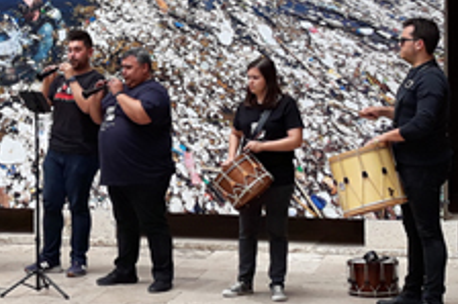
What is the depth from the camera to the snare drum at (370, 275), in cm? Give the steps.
Edge pixels: (347, 277), (398, 277)
Real span across the view ≈ 32.3 cm
Span in pixels = 398 − 347 = 51 px
Focal length ≈ 1370 px
Distance from the camera = focal length × real span / span in pixels = 1370 × 32.3 / 51 = 867.7 cm
